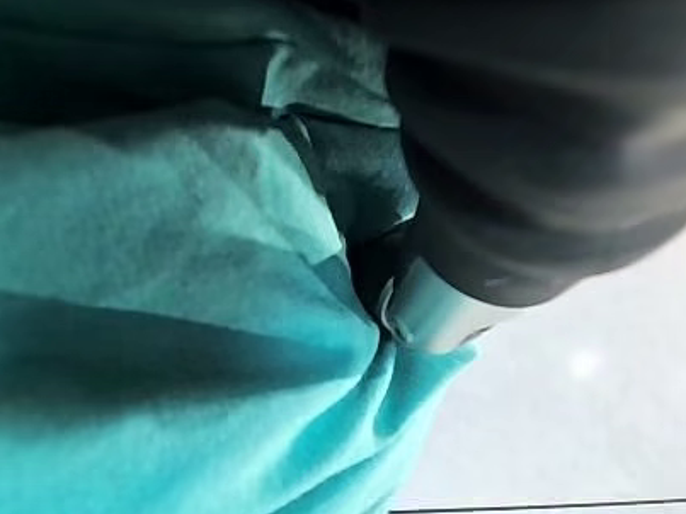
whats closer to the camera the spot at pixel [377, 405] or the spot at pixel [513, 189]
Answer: It looks like the spot at pixel [513, 189] is nearer.
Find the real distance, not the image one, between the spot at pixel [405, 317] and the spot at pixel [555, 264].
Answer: About 25 millimetres.
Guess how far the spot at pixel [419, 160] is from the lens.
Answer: About 87 millimetres from the camera.
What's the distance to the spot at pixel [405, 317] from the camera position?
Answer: Somewhere near 91 millimetres.
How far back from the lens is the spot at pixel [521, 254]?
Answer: About 76 millimetres from the camera.
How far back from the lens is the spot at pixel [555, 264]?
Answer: About 78 millimetres.
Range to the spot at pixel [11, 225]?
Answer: Estimated at 90 millimetres.
